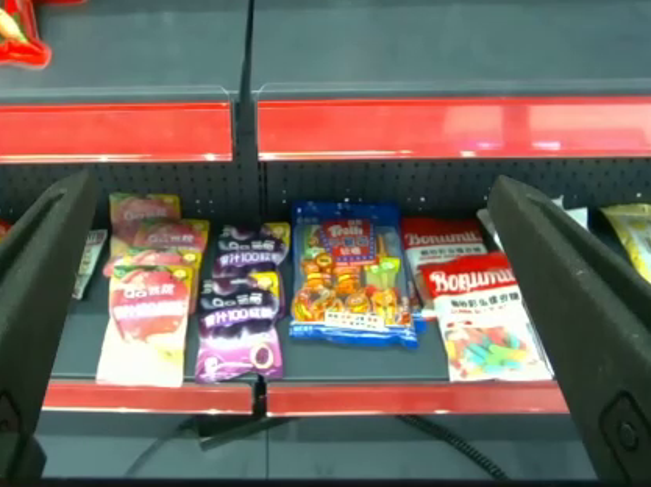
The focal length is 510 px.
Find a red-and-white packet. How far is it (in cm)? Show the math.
Pixel: (492, 341)
Edge pixels: (468, 256), (502, 380)
Size in pixels = √((502 - 468)² + (380 - 256)²) = 129 px
Real size ≈ 16.5 cm
Distance = focal length × real size / size in pixels = 510 × 16.5 / 129 = 65.2 cm
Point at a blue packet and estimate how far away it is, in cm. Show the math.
Pixel: (353, 308)
Edge pixels: (295, 272), (404, 275)
Size in pixels = √((404 - 295)² + (275 - 272)²) = 109 px
Real size ≈ 14.7 cm
Distance = focal length × real size / size in pixels = 510 × 14.7 / 109 = 68.8 cm
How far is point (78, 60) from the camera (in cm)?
38.8
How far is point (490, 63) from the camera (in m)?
0.363
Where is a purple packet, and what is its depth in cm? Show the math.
Pixel: (238, 300)
Edge pixels: (201, 327), (274, 326)
Size in pixels = √((274 - 201)² + (327 - 326)²) = 73 px
Real size ≈ 9.5 cm
Distance = focal length × real size / size in pixels = 510 × 9.5 / 73 = 66.4 cm
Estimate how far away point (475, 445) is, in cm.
92.8
